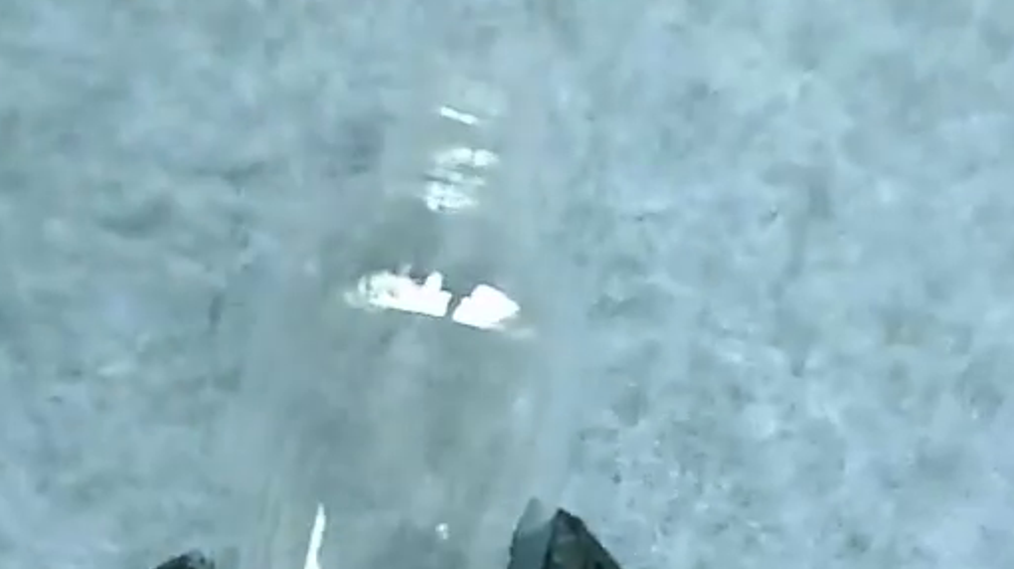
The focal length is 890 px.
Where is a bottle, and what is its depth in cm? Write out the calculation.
Pixel: (386, 456)
Endpoints: (225, 462), (534, 488)
Size in pixels = √((534 - 225)² + (488 - 462)²) = 310 px
True size ≈ 4.5 cm
Depth = focal length × true size / size in pixels = 890 × 4.5 / 310 = 12.9 cm
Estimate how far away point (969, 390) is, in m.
0.13
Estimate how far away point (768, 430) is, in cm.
13.3
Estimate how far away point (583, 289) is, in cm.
12.7
